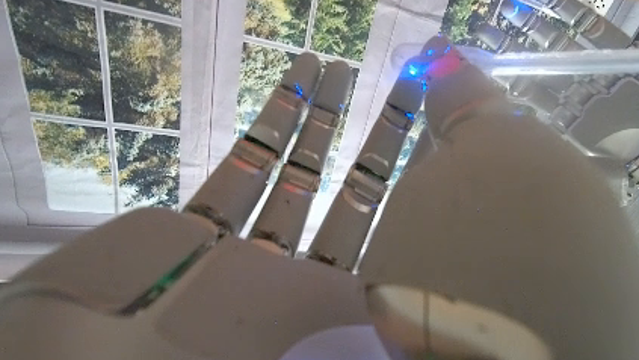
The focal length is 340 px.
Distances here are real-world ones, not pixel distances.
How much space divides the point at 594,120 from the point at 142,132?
71.1cm

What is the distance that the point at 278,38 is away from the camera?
63.4 centimetres

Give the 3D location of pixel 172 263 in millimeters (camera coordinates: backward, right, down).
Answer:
(-69, -28, 15)

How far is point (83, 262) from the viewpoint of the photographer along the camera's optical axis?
0.07 m

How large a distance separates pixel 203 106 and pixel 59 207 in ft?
1.18

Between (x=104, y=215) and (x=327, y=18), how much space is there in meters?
0.60

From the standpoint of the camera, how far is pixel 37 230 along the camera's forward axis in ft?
2.52

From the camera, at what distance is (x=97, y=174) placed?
0.72 meters

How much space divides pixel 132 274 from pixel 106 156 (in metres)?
0.74

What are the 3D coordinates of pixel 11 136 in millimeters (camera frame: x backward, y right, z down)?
(-657, -534, -70)

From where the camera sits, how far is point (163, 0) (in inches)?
22.60

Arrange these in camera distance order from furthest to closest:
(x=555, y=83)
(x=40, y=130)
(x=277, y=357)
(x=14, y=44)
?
(x=40, y=130), (x=14, y=44), (x=555, y=83), (x=277, y=357)

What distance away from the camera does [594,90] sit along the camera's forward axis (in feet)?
0.85

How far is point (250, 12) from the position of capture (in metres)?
0.60

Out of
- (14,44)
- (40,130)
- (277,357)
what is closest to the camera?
(277,357)

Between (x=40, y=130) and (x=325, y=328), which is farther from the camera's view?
(x=40, y=130)

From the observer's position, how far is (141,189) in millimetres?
756

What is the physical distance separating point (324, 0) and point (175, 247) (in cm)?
62.4

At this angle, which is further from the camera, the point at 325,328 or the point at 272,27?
the point at 272,27

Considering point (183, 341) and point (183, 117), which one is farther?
point (183, 117)

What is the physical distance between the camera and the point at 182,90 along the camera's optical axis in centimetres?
65.7

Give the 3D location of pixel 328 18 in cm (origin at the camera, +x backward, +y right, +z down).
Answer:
(-62.9, 2.0, -27.8)

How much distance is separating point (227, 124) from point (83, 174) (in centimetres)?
28.9
